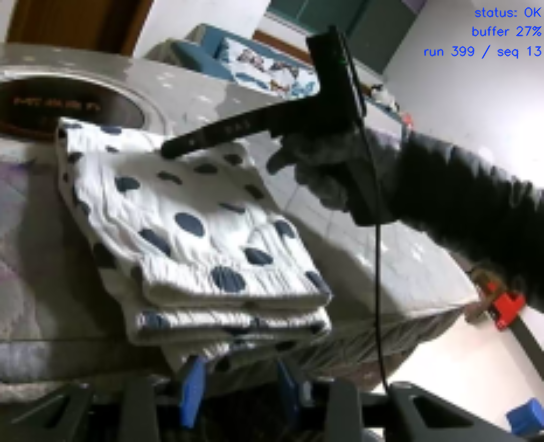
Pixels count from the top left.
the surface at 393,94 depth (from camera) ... 3.63 m
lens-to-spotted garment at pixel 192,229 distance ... 0.21 m
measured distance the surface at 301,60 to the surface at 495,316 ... 2.74 m
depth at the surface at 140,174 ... 0.24 m
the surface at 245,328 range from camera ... 0.18 m
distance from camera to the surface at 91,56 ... 0.56 m
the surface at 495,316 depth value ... 2.40 m
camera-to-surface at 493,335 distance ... 2.18 m
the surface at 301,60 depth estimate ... 2.97 m
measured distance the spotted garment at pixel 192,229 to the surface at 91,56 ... 0.56 m
